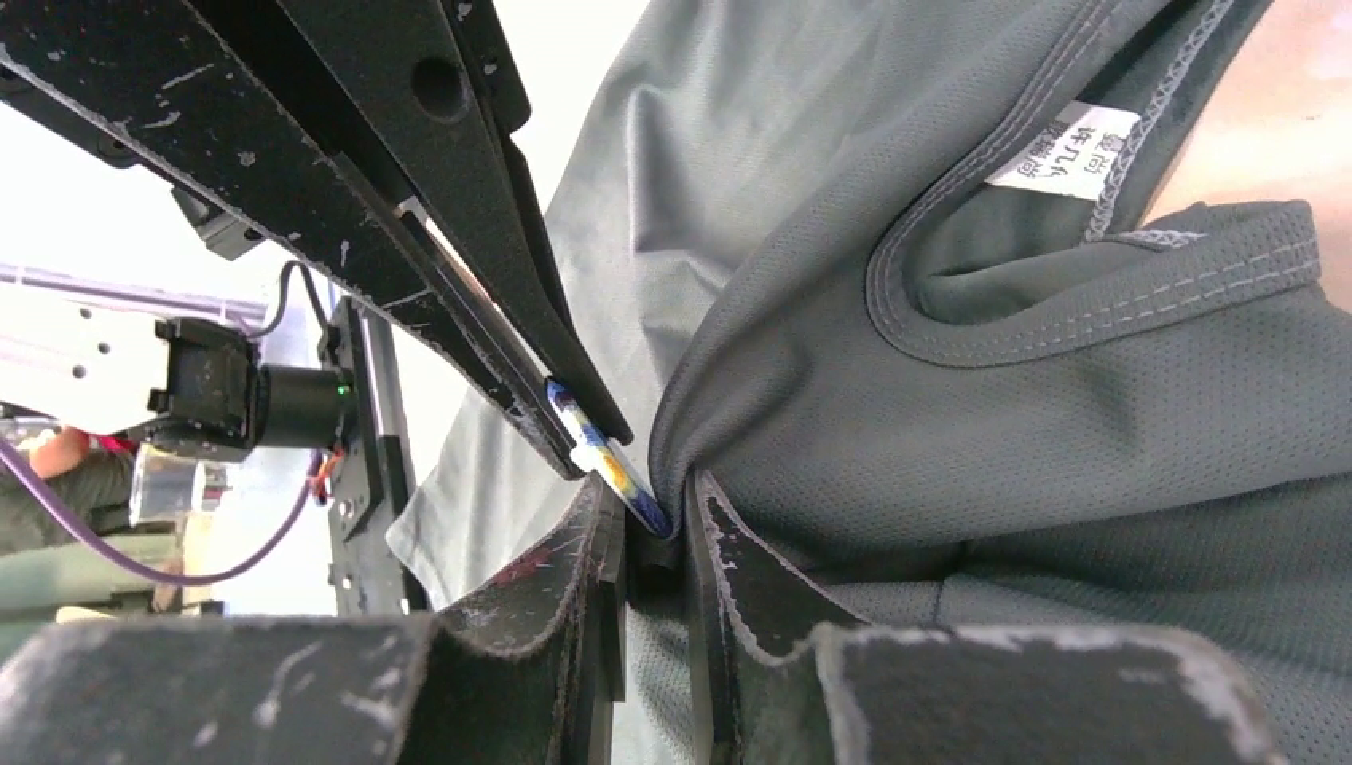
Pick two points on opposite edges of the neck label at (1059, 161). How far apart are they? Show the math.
Actual size ≈ 2.1 cm
Opposite edges: (1055, 194), (1068, 104)
Apparent size = √((1068 - 1055)² + (194 - 104)²) = 91 px
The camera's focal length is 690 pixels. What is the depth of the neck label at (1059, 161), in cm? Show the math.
Depth = focal length · actual size / apparent size = 690 · 2.1 / 91 = 15.9 cm
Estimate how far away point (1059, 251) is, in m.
0.161
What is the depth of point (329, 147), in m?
0.103
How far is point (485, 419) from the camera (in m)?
0.371
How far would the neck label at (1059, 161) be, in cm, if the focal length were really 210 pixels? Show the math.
Depth = focal length · actual size / apparent size = 210 · 2.1 / 91 = 4.8 cm
